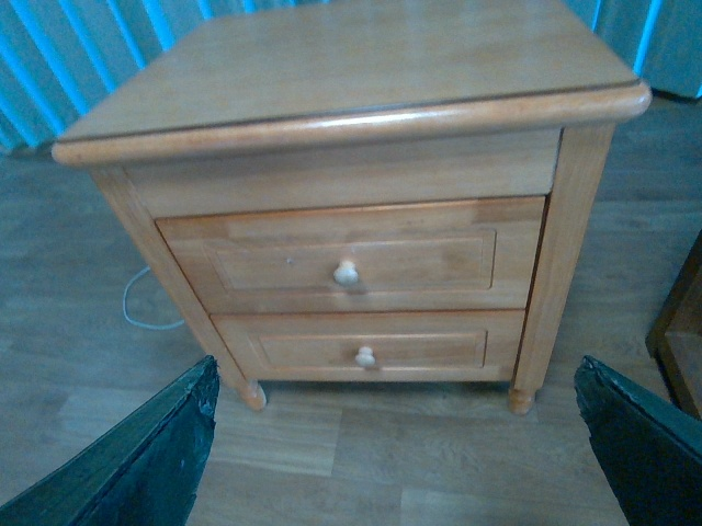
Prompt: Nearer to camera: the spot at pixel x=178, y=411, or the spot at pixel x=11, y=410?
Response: The spot at pixel x=178, y=411.

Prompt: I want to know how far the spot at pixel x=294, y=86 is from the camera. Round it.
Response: 40cm.

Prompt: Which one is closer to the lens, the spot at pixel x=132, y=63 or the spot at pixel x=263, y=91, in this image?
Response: The spot at pixel x=263, y=91.

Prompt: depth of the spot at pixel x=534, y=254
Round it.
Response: 42cm.

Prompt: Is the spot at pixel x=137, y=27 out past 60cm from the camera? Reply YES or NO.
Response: YES.

